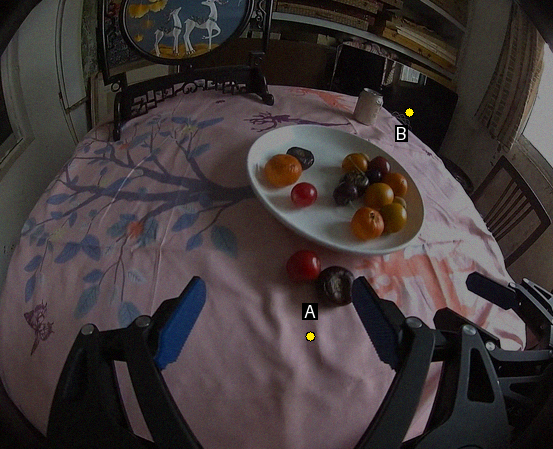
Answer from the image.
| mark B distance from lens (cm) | 135 |
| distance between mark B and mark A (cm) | 190 |
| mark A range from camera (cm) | 17 |
